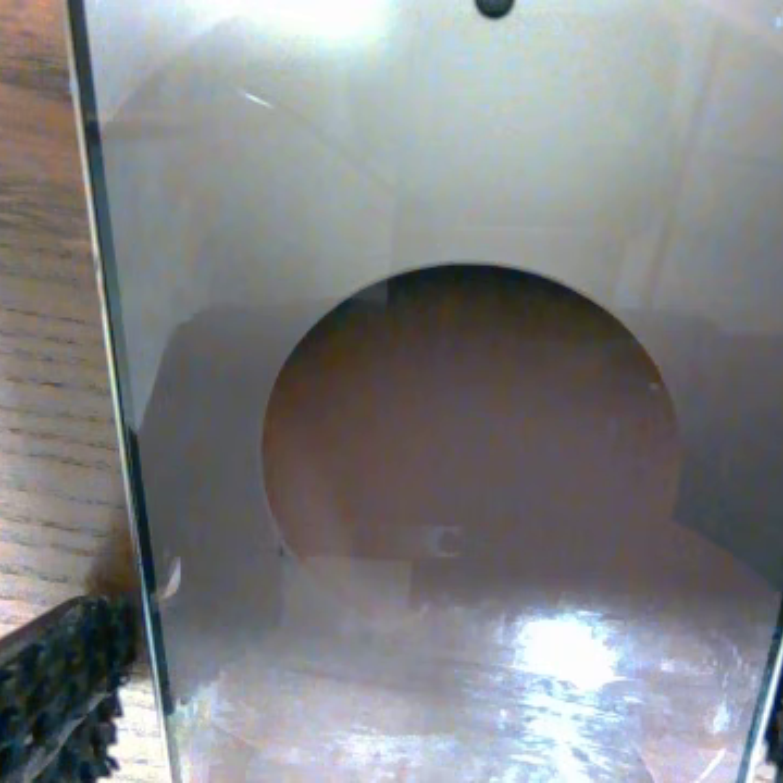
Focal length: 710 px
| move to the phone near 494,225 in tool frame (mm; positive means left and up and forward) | [-4, 56, -1] |
